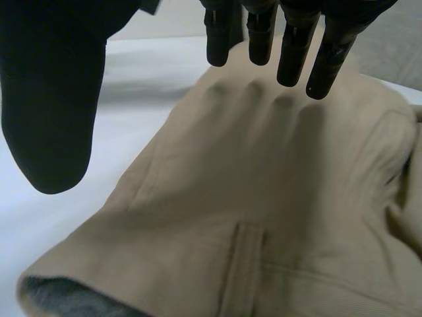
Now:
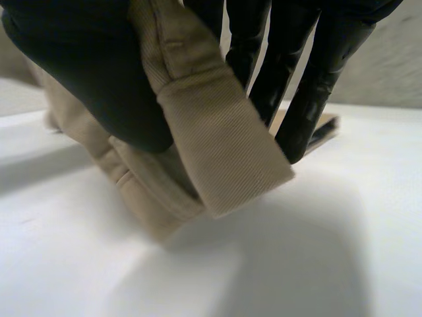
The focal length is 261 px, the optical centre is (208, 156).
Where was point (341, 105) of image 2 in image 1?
[420, 92]
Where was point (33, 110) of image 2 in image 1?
[136, 38]
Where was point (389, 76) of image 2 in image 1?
out of view
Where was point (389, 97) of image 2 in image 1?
out of view
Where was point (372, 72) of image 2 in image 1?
out of view
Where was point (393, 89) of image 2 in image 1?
out of view
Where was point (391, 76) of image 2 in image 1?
out of view
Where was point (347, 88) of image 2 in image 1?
out of view
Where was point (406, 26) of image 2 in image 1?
out of view
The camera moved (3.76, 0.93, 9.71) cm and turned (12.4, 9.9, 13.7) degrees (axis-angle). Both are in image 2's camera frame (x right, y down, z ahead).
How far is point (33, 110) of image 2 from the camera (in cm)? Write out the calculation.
Match in image 1: (136, 38)
Lens distortion: small
Corrected for the turn = (136, 38) rotated by (-12.4, -9.9, -13.7) degrees = (71, 120)
Shift in x = 71 − 33 = 38 px
Pixels from centre = 71 − 208 = -137 px
Depth = (focal length × move right − pixels from centre × move ahead) ÷ shift = (261 × 3.76 − (-137) × 9.71) ÷ 38 = (981.36 − (-1330.27)) ÷ 38 = 2311.63 ÷ 38 = 60.8 cm
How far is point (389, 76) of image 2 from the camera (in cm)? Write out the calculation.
Match in image 1: out of view, so can't triangulate
Estimated depth ≈ 52.9 cm
